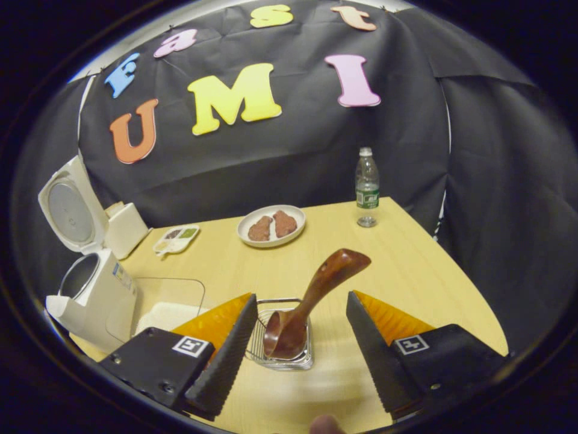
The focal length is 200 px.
larger camera distance the point at (x=450, y=178) or the point at (x=412, y=239): The point at (x=450, y=178)
estimated depth of the point at (x=238, y=239): 54.7 cm
range to the point at (x=167, y=186): 70.2 cm
estimated 3D distance, the point at (x=238, y=239) to the point at (x=263, y=125): 46.7 cm
estimated depth of the point at (x=239, y=267): 42.6 cm
depth at the point at (x=263, y=125): 63.9 cm
lens-to-point at (x=267, y=229) distance: 55.0 cm
